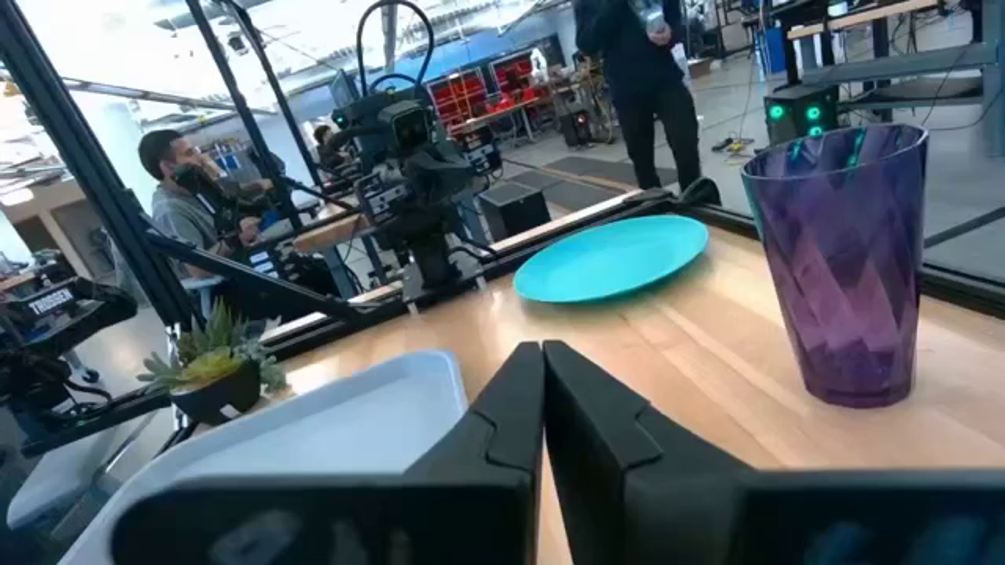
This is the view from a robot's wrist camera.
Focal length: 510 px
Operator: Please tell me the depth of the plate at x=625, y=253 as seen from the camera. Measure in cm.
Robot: 68.9 cm
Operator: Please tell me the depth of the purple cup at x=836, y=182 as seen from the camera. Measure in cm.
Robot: 25.5 cm
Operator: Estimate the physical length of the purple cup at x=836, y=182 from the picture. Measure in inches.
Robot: 6.9 in
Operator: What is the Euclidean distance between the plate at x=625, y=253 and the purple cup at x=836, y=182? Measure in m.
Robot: 0.434 m
